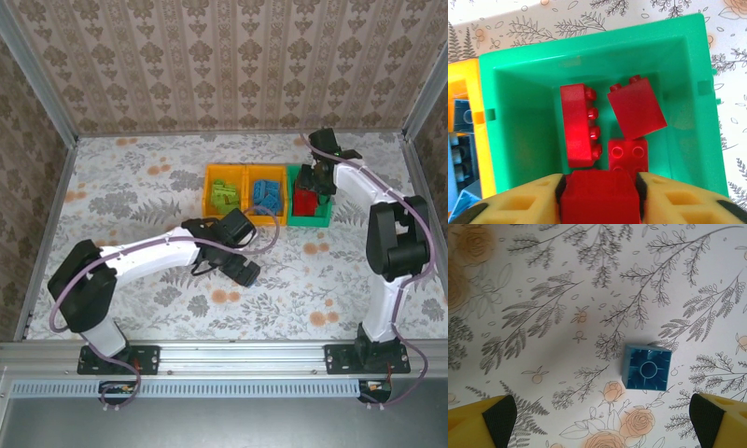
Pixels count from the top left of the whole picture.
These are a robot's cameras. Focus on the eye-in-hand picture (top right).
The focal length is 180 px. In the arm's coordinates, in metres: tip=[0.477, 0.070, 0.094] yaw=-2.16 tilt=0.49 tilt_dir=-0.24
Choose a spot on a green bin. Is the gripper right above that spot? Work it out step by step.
Green bin: pixel (518, 117)
Spot straight below the gripper: (601, 181)
Error right in the image ≈ -0.056 m
Error up in the image ≈ 0.033 m
Image right, in the arm's axes = (cos(yaw), sin(yaw)) = (cos(-2.16), sin(-2.16)) = (-0.556, -0.831)
Image up, in the arm's axes = (-sin(yaw), cos(yaw)) = (0.831, -0.556)
Move = error right * image right + error up * image up = -0.056 * (-0.556, -0.831) + 0.033 * (0.831, -0.556) = (0.059, 0.028) m
Goal = tip + move = (0.477, 0.070) + (0.059, 0.028) = (0.536, 0.098) m
Distance to move = sqrt(0.059^2 + 0.028^2) = 0.065 m
Lined up (within 0.02 m)? 0.065 >= 0.02, so no
